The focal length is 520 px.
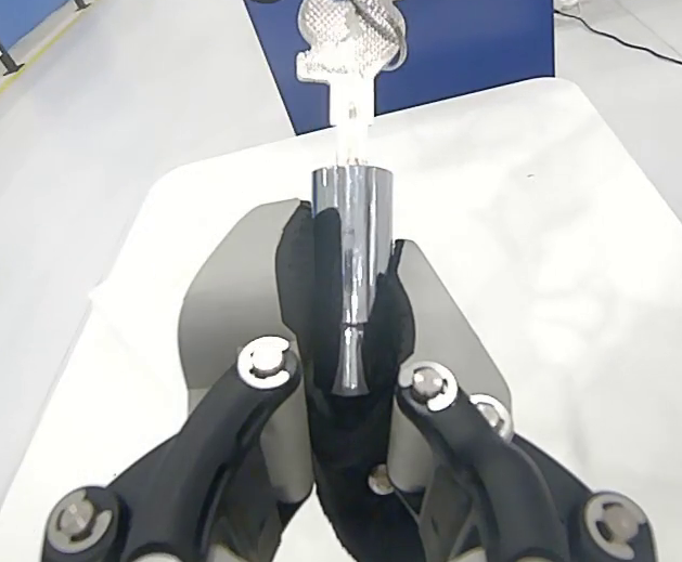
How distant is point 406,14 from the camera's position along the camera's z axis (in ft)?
2.215

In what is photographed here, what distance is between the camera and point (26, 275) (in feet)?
6.010

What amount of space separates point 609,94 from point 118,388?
1.785m

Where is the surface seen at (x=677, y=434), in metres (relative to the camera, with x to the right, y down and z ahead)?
(0.212, 0.097, 0.322)

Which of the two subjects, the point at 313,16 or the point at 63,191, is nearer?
the point at 313,16

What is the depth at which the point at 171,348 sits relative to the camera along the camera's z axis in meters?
0.463

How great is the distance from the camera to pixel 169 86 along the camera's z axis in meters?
2.730

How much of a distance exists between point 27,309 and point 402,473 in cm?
190.9

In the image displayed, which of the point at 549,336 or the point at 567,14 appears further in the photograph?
the point at 567,14

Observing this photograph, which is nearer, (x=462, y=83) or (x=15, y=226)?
(x=462, y=83)

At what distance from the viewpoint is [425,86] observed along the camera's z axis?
2.447 feet

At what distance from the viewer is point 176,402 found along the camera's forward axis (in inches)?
16.61

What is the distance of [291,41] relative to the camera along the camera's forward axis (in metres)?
0.718

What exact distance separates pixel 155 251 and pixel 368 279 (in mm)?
559

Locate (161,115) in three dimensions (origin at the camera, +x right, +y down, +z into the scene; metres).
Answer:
(-0.881, -0.810, 2.501)

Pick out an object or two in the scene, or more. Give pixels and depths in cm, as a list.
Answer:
- silver key [348,35]: 13.1 cm
- chrome lock cylinder [348,258]: 11.0 cm

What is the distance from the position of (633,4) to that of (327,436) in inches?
100.69

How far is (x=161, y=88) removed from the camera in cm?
274.4
